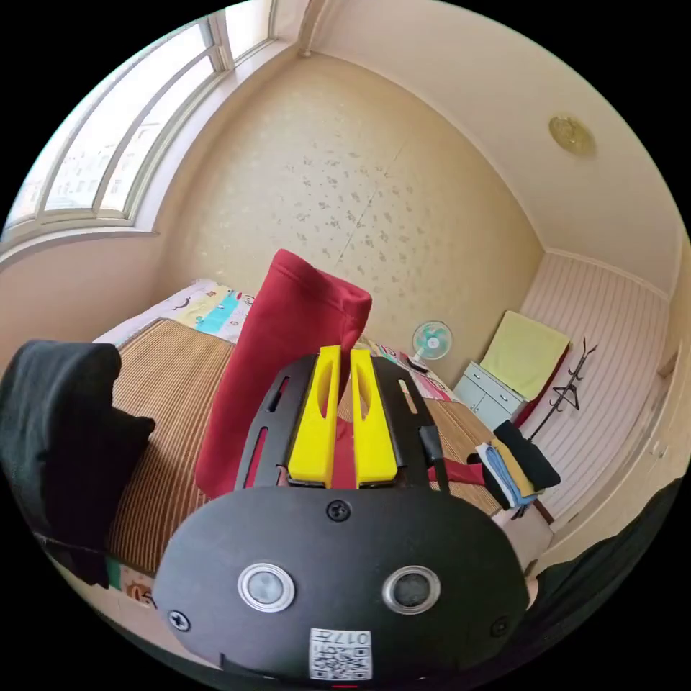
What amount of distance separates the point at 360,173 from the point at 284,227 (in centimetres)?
87.4

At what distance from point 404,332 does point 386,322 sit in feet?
0.902

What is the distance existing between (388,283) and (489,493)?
1873mm

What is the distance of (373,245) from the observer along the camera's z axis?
5.741ft

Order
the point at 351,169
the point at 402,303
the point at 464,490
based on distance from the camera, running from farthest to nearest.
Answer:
1. the point at 402,303
2. the point at 351,169
3. the point at 464,490

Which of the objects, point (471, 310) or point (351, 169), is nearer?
point (351, 169)

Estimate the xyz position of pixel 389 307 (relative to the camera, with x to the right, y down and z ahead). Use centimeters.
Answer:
(43.1, -47.2, 206.6)

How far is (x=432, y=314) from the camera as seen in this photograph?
2.262 m

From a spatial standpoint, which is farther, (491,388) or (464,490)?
(491,388)

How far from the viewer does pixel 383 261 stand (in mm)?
1841

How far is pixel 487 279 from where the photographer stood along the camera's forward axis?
227.9 centimetres

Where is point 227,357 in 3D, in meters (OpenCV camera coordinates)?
(-0.485, 0.018, 0.729)

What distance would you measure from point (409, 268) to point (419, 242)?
0.310m

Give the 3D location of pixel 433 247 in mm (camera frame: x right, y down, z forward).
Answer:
(919, -1137, 1909)

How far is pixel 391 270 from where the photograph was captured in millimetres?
1897

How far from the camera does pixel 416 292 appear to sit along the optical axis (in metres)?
2.081

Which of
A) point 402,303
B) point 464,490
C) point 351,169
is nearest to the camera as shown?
point 464,490

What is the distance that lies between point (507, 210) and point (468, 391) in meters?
2.746

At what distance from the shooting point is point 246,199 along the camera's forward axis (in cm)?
127.4

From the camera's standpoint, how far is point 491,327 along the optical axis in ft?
8.805

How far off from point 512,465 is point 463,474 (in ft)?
0.718

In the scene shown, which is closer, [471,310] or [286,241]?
[286,241]

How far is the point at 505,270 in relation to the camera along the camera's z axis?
2.296 m
